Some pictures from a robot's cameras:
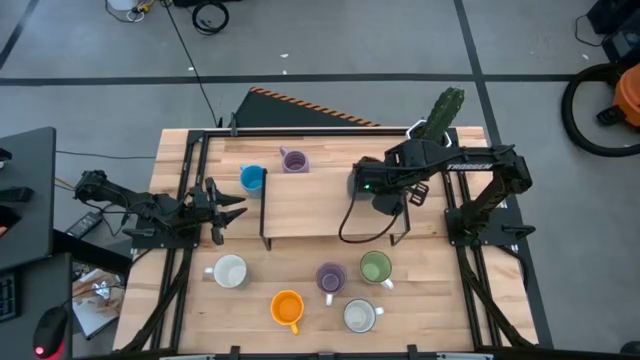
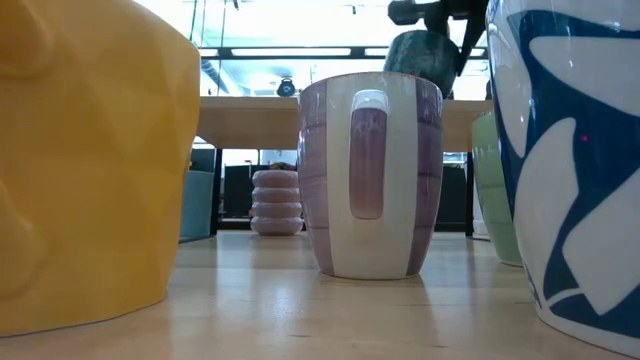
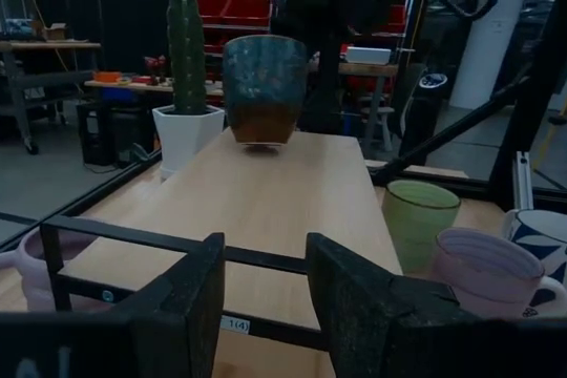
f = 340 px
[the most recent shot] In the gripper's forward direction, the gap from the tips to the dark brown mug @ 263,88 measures 26.8cm.
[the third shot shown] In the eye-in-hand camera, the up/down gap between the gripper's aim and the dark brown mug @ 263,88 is 3.6cm up.
